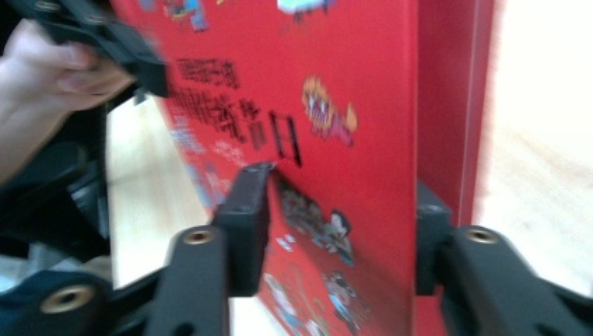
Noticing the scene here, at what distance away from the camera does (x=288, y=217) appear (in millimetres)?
122

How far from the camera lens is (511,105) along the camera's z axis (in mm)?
285

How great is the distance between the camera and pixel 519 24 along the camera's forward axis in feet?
1.105

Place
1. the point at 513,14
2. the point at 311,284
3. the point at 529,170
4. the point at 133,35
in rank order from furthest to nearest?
the point at 513,14
the point at 529,170
the point at 133,35
the point at 311,284

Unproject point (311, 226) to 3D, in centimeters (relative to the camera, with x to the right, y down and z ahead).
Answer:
(0.5, 2.0, 10.3)

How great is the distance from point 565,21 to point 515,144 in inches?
6.72

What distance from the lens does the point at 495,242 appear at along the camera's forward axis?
6.5cm

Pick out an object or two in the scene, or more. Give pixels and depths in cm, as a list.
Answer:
- red book (336, 105): 6.7 cm

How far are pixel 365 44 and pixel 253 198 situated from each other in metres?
0.047

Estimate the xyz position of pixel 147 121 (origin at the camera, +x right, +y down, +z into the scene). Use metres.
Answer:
(-0.241, -0.076, 0.491)

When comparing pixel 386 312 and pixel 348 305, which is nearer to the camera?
pixel 386 312

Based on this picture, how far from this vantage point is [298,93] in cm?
7.6

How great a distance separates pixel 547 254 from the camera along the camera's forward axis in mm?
213

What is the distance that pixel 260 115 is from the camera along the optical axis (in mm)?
97

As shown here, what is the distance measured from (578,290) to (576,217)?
0.053m

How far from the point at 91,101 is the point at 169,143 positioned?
170mm

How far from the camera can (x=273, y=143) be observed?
9.9cm

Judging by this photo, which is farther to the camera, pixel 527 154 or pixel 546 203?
pixel 527 154
